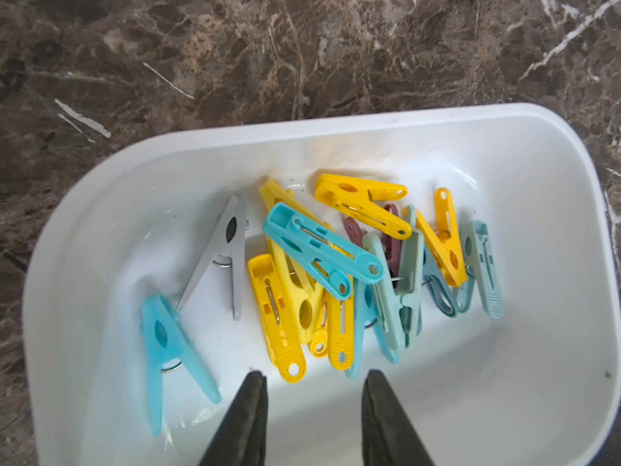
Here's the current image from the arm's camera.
Left or right: which way does the white storage box seen at (509, 388) travel to reach the teal clothespin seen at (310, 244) in this shot? -> Left.
Is advancing the gripper 1 in too little to take its fingertips up to the white storage box seen at (509, 388)? -> Yes.
